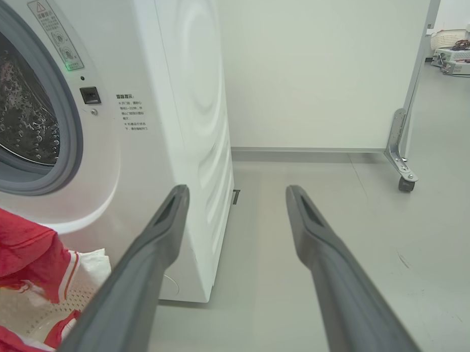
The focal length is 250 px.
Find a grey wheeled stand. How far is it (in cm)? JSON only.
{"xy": [408, 178], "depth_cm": 78.8}
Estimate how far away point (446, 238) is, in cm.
64.6
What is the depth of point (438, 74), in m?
2.20
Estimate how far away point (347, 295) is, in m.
0.06
